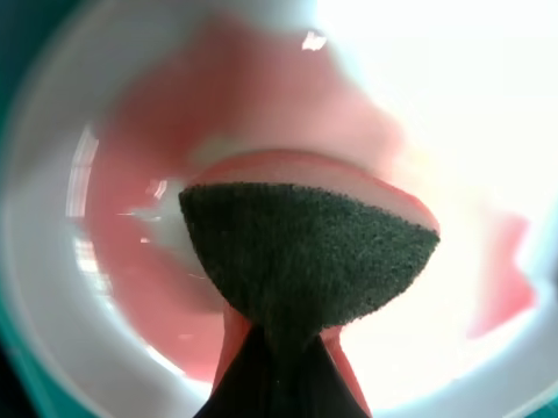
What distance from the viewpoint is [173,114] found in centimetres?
9.1

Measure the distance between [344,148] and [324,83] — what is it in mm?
19

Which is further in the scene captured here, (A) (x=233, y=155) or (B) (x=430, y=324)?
(B) (x=430, y=324)

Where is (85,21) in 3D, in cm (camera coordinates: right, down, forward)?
(-4.4, -4.3, 8.5)

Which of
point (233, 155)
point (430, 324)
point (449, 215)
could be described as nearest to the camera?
point (233, 155)

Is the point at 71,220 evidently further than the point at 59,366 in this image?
No

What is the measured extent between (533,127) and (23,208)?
0.143 m

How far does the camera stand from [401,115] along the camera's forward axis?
4.07 inches

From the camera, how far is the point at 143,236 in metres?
0.106

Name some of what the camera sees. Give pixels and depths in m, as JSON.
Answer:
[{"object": "sponge", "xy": [309, 250], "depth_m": 0.080}]

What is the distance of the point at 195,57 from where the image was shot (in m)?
0.085

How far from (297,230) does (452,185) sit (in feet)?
0.201

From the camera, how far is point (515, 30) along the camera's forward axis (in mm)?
95

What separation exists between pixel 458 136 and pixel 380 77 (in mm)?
30

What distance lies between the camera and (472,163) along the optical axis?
0.365ft

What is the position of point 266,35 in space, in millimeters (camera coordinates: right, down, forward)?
(-3, -39, 85)

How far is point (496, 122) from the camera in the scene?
105 mm

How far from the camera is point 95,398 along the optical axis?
0.133m
